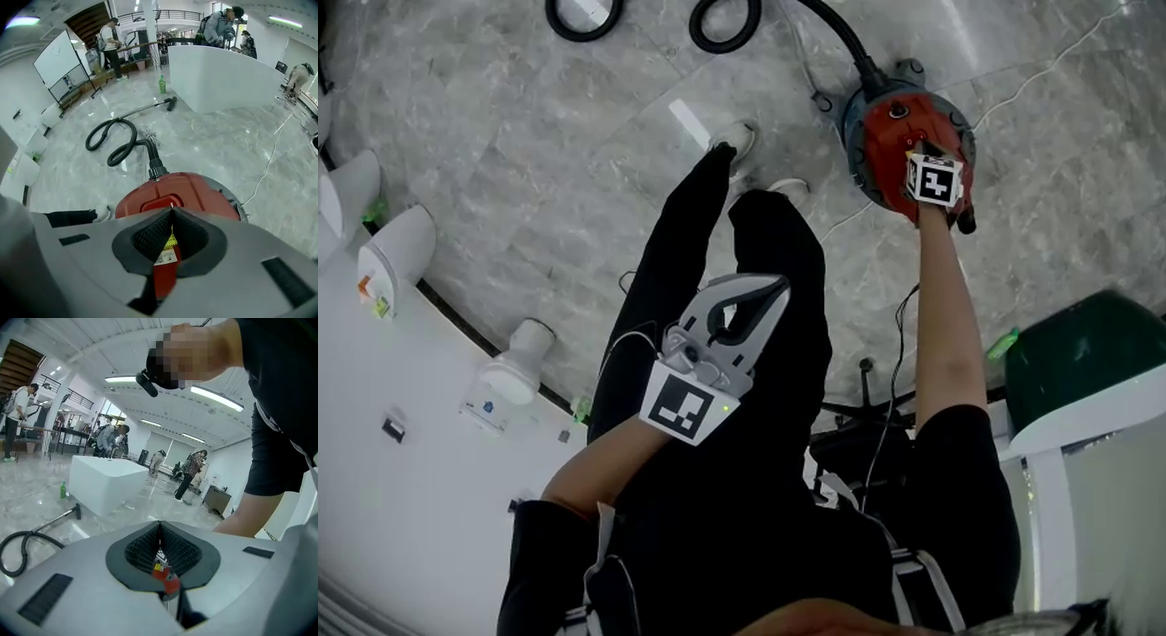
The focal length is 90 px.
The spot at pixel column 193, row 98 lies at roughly 0.724 meters from the camera.
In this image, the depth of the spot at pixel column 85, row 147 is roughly 0.910 meters.
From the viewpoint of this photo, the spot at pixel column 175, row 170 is 0.593 meters away.
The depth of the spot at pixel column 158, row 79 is 1.507 meters.
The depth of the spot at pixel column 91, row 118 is 1.212 meters.
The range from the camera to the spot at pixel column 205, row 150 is 0.612 meters.
